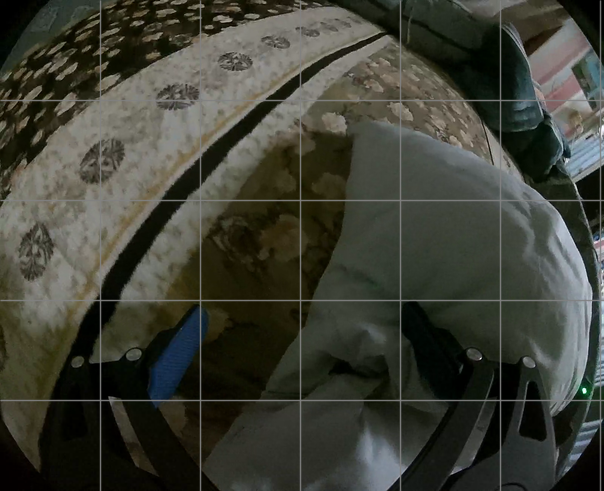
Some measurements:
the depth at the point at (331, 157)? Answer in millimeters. It's roughly 241 millimeters from the lens.
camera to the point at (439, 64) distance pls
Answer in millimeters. Estimated at 587 millimeters.
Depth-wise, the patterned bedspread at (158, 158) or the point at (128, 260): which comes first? Going with the point at (128, 260).
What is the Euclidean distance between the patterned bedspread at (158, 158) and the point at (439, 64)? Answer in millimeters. My estimate is 1005 millimeters.
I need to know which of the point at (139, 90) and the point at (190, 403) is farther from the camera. The point at (139, 90), by depth.
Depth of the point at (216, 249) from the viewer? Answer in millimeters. The camera is 174 millimeters from the point at (216, 249).
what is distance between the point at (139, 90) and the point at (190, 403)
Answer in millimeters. It's about 329 millimeters.
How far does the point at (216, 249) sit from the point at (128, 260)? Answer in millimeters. Straight line: 74 millimeters.
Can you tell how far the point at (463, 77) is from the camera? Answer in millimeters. About 553 millimeters.
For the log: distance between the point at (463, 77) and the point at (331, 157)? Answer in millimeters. 854 millimeters
